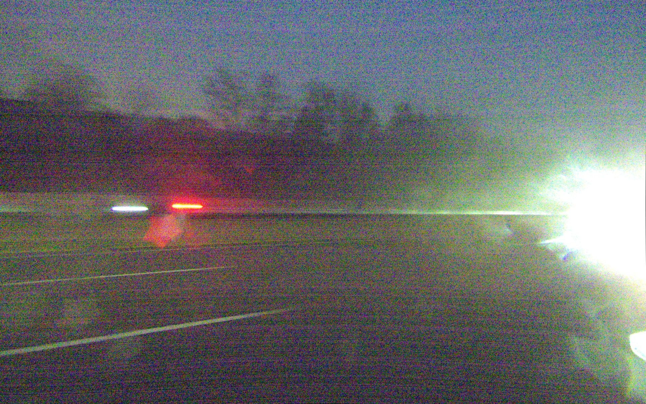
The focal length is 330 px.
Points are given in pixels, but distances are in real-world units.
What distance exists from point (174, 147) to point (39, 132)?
1353 centimetres

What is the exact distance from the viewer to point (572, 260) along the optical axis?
9.62 meters

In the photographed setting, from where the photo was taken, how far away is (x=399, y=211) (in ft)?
66.6

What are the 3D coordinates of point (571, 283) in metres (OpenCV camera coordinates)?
(4.96, 1.53, 6.69)

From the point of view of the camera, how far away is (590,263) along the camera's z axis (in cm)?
902

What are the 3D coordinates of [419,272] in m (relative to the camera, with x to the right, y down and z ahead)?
(2.13, 1.48, 7.56)

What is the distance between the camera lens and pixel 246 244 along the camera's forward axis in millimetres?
11903

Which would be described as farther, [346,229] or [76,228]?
[346,229]

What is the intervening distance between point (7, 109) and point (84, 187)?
13880mm

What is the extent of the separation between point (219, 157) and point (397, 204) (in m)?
26.0

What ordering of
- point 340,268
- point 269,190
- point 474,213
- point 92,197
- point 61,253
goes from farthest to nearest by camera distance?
point 269,190, point 92,197, point 474,213, point 61,253, point 340,268

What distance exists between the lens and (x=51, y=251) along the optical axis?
1028 centimetres

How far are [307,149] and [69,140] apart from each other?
2913 centimetres

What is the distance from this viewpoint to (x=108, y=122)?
41390mm

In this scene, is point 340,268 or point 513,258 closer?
point 340,268

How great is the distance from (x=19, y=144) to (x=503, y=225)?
44.7 metres

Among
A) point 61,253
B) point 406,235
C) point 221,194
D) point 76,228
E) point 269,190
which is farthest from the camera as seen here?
point 269,190

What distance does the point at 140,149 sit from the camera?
4058cm

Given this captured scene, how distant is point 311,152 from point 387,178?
12.6m

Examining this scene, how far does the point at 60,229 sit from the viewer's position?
10573mm

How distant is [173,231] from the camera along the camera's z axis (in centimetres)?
1225

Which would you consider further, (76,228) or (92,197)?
(92,197)

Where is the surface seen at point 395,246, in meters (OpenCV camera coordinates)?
(2.57, 1.49, 12.26)
